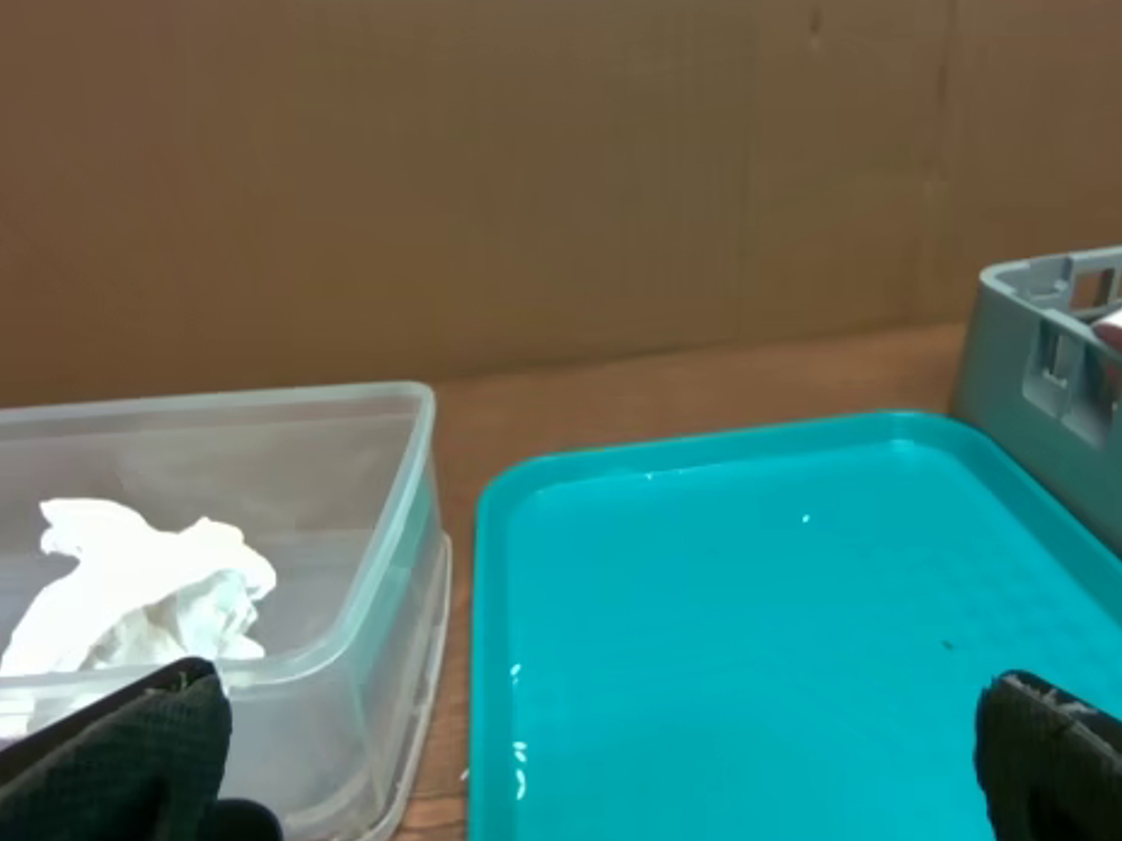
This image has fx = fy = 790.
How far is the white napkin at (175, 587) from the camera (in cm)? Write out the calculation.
Physical size ≈ 10.3 cm
Edge pixels: (44, 587), (272, 587)
Size in the image = 272 − 44 = 228 px
Distance = focal length × physical size / size in the image = 790 × 10.3 / 228 = 35.7 cm
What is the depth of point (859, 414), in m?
0.49
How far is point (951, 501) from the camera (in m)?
0.43
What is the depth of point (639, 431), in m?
0.54
